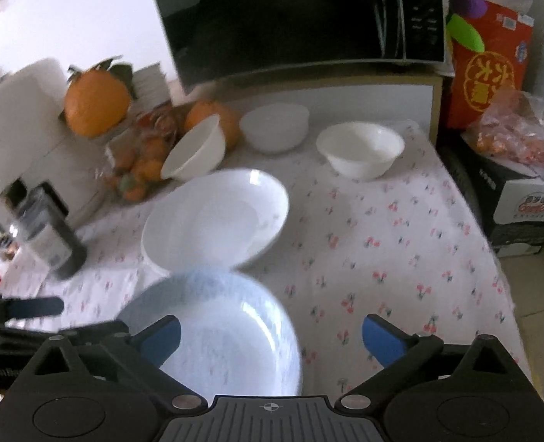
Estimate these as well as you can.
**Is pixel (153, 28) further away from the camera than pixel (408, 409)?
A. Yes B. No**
A

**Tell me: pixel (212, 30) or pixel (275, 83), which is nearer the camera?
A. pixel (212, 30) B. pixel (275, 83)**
A

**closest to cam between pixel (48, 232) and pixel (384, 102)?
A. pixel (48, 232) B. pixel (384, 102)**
A

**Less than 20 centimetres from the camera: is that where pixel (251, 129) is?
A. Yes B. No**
B

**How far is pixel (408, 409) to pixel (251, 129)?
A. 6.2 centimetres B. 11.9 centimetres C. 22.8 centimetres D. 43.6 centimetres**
D

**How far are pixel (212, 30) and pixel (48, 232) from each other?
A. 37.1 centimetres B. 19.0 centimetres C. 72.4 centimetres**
A

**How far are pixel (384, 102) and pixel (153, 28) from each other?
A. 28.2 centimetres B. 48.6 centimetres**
B

